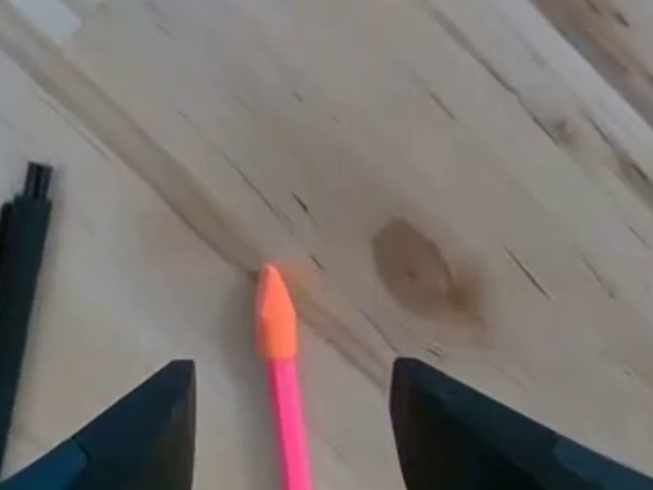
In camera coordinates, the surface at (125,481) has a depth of 2.4 inches.
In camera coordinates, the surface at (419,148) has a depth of 6.4 inches.
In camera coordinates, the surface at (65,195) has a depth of 6.2 inches.
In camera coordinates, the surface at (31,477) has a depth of 2.3 inches.
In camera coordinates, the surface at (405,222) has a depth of 6.5 inches.
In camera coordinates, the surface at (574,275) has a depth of 6.6 inches.
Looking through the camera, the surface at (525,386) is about 6.7 inches away.
